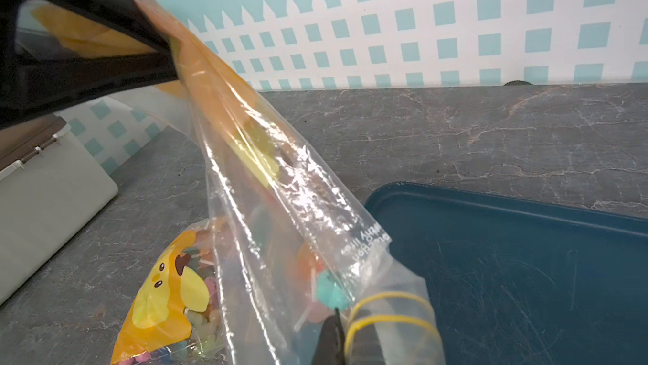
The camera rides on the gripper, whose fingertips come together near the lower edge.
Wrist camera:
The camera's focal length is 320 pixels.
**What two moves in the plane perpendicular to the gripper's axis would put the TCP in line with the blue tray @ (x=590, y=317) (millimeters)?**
172 mm to the right / 105 mm down

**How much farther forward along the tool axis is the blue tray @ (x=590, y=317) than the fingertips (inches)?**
3.6 in

